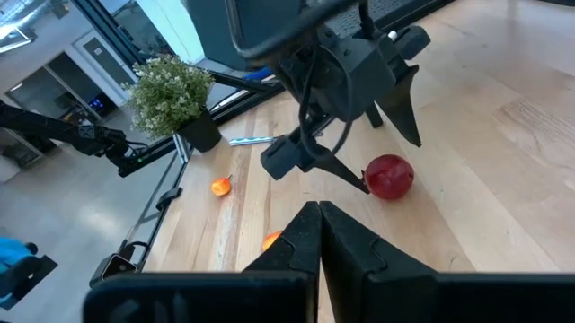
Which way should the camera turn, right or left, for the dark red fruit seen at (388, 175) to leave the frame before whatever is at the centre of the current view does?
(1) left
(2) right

1

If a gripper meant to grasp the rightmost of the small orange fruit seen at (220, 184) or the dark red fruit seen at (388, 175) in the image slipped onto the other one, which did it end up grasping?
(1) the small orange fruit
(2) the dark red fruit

1

